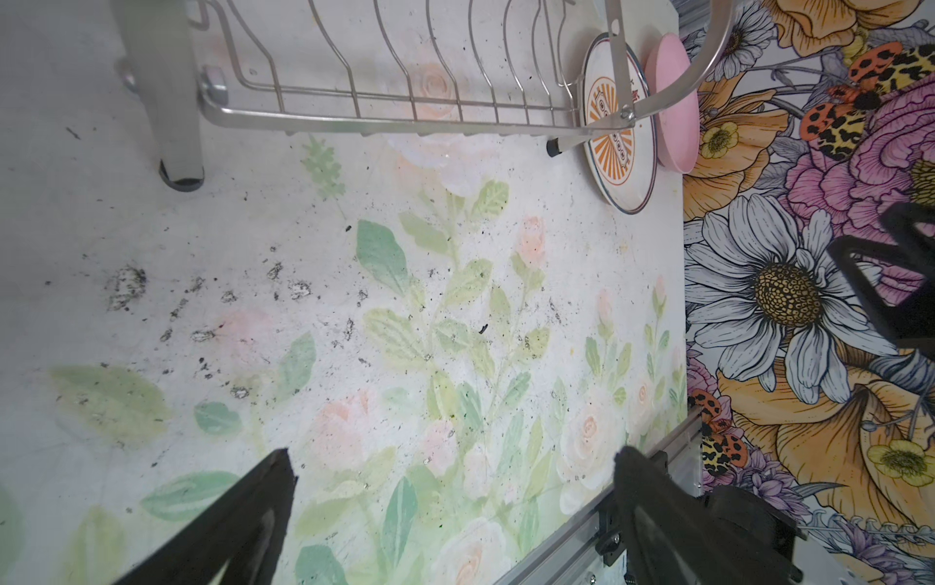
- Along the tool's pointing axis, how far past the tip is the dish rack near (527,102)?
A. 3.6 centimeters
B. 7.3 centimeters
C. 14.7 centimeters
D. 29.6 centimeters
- D
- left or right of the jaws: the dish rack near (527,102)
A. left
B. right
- B
